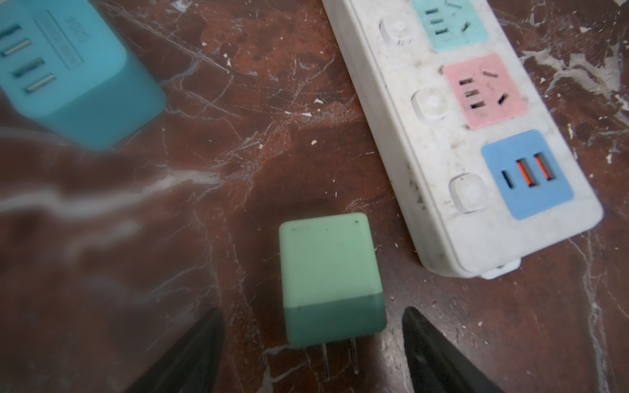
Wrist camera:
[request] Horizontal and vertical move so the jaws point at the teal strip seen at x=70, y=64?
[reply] It needs 10.6 centimeters left and 9.2 centimeters up.
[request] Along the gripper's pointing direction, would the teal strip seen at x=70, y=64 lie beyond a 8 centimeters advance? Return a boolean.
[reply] False
